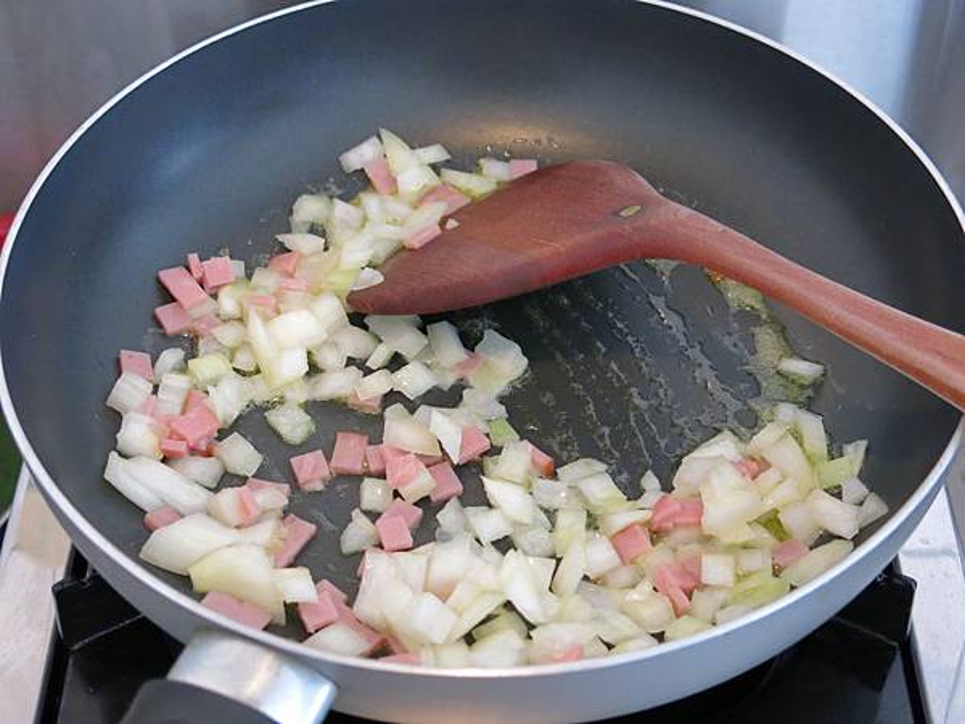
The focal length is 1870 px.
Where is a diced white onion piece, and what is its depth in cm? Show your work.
Position in the image: (187, 543)
Edge pixels: (140, 557), (232, 528)
Apparent size = sqrt((232 - 140)^2 + (557 - 528)^2) = 96 px
True size ≈ 2.8 cm
Distance from the camera = focal length * true size / apparent size = 1870 * 2.8 / 96 = 54.5 cm
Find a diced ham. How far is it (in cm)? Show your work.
Position in the image: (237, 610)
Edge pixels: (205, 597), (271, 621)
Apparent size = sqrt((271 - 205)^2 + (621 - 597)^2) = 70 px
True size ≈ 2.0 cm
Distance from the camera = focal length * true size / apparent size = 1870 * 2.0 / 70 = 53.4 cm
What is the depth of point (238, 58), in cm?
64.2
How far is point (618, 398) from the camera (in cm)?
59.5
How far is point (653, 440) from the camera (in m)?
0.58
